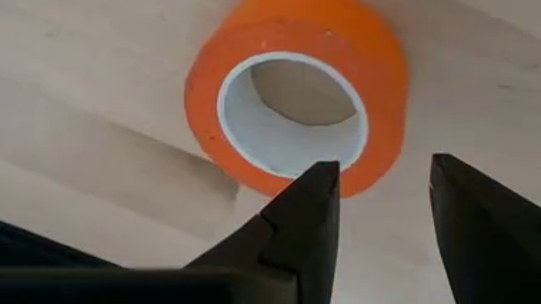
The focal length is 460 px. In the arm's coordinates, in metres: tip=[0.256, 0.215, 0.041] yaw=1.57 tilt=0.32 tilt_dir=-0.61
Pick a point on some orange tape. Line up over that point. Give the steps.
Orange tape: at (296, 87)
Going straight down, the gripper lands at: (391, 128)
Gap right in the image ≈ -0.033 m
Gap up in the image ≈ -0.009 m (as if seen from straight overhead; perspective puts the point's pixel above the landing spot)
Image right, in the arm's axes = (cos(yaw), sin(yaw)) = (cos(1.57), sin(1.57)) = (0.001, 1.000)
Image up, in the arm's axes = (-sin(yaw), cos(yaw)) = (-1.000, 0.001)
Move = gap right * image right + gap up * image up = -0.033 * (0.001, 1.000) + (-0.009) * (-1.000, 0.001) = (0.009, -0.033) m
New position = tip + move = (0.256, 0.215) + (0.009, -0.033) = (0.265, 0.182) m
Length of the move = sqrt(0.009^2 + (-0.033)^2) = 0.034 m
Lined up to begin with (within 0.02 m)? 0.034 >= 0.02, so no
